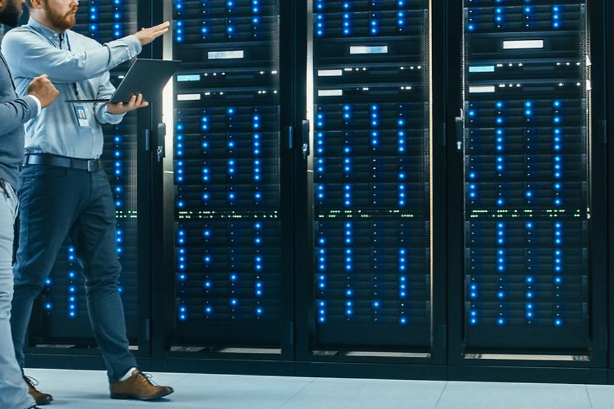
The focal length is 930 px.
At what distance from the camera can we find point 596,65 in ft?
13.1

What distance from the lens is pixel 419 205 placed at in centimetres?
418

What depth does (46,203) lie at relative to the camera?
3442mm

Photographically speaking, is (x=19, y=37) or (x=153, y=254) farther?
(x=153, y=254)

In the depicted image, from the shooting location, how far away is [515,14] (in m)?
4.11

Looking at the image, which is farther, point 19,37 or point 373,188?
point 373,188

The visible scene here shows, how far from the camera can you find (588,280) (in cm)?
406

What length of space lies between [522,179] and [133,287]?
1.88 metres

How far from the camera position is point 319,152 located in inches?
167

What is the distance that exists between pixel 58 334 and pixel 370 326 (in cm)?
153

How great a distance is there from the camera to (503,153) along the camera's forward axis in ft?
13.5

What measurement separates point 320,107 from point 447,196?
70 cm

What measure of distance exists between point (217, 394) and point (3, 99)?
1.52 metres

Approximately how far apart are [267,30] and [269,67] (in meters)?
0.17

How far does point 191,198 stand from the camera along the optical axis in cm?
436

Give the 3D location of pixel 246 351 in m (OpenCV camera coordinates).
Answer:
(-0.28, 0.69, 4.33)

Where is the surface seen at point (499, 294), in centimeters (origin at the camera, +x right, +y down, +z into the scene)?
(85, 40, 413)

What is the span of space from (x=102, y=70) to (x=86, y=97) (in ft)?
0.80

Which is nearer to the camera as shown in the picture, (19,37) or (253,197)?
(19,37)

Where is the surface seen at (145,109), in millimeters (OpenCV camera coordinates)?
(-753, -443, 4317)

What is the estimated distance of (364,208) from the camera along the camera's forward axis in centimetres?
422
